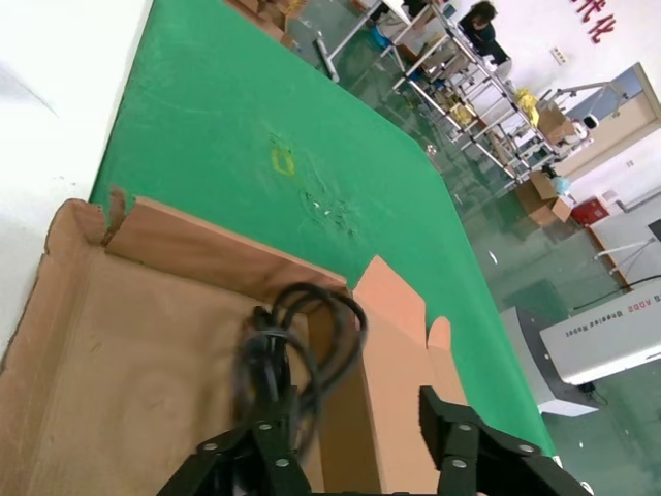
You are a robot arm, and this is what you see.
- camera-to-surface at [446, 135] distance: 448.2 cm
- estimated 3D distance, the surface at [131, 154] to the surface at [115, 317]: 14.8 cm
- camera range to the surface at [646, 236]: 560.8 cm
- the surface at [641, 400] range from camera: 381.3 cm
